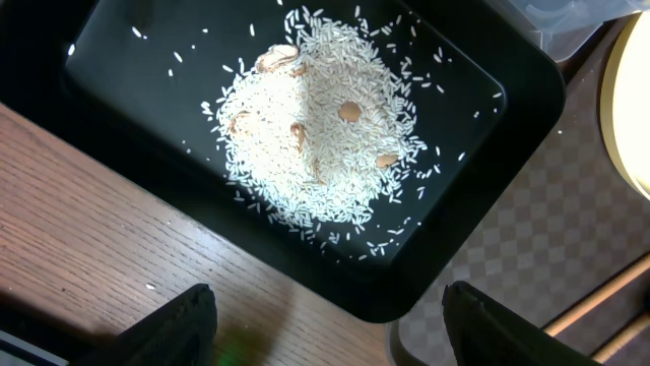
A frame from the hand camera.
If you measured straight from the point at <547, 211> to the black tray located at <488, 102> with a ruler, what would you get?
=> 95 mm
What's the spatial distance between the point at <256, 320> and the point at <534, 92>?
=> 244 mm
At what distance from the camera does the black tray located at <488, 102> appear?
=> 222 mm
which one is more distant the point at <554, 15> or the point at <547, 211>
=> The point at <547, 211>
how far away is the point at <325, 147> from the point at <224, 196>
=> 75 mm
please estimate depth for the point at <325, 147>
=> 216 mm
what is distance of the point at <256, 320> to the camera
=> 245 mm
